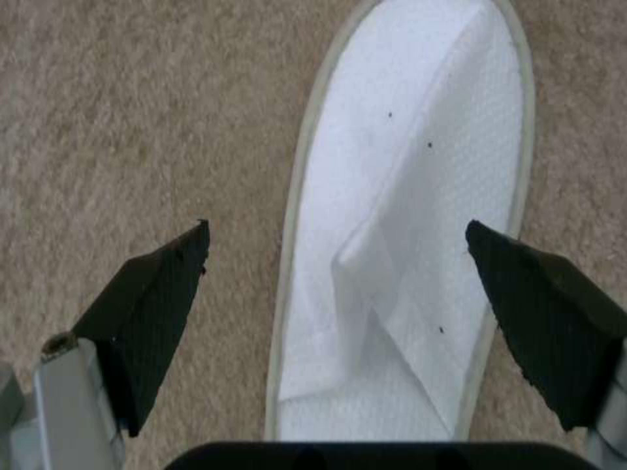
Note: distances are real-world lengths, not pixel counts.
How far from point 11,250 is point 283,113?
17.0 centimetres

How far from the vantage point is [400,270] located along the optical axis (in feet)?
0.435

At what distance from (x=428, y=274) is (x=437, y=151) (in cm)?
4.0

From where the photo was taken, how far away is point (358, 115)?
0.462ft

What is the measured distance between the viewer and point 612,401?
0.219 feet

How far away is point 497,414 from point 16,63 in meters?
0.316

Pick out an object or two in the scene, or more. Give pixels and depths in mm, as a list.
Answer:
- white slipper (418,196): 132 mm

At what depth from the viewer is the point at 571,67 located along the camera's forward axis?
0.547ft

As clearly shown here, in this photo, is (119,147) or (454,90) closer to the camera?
(454,90)

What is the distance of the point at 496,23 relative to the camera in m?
0.146

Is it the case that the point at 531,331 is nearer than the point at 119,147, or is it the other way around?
the point at 531,331

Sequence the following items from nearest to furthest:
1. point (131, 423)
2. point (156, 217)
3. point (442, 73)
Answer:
point (131, 423) → point (442, 73) → point (156, 217)

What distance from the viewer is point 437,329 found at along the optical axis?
0.137 m

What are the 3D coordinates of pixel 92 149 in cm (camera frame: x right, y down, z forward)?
(-13.2, -3.7, 18.4)

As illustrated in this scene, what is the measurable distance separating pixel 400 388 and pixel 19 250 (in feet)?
0.716

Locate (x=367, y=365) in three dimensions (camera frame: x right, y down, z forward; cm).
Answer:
(2.3, 4.4, 13.5)

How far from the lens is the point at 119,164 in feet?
0.594

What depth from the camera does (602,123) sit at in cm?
16.2
